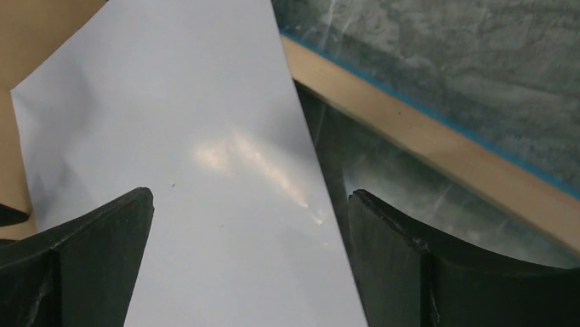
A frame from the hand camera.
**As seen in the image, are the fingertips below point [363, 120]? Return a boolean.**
True.

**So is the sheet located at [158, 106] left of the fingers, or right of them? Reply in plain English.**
To bring the tool in line with the sheet located at [158, 106], nudge it left.

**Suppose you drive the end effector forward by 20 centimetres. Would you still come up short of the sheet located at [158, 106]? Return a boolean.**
false

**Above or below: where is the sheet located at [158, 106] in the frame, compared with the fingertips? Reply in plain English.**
In the frame, the sheet located at [158, 106] is above the fingertips.

